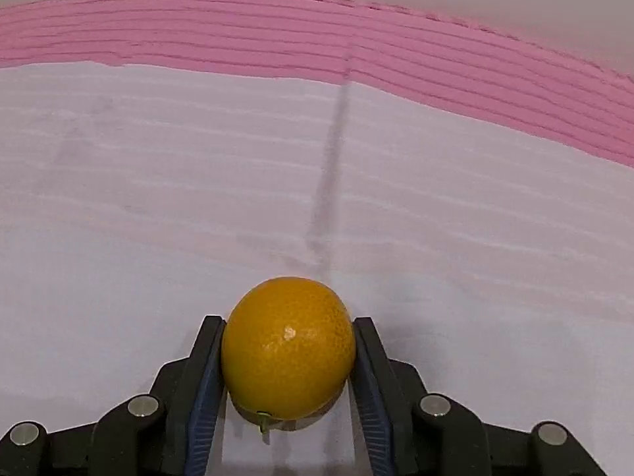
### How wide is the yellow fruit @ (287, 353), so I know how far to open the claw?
1.3 inches

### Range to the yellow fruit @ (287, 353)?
3.6 inches

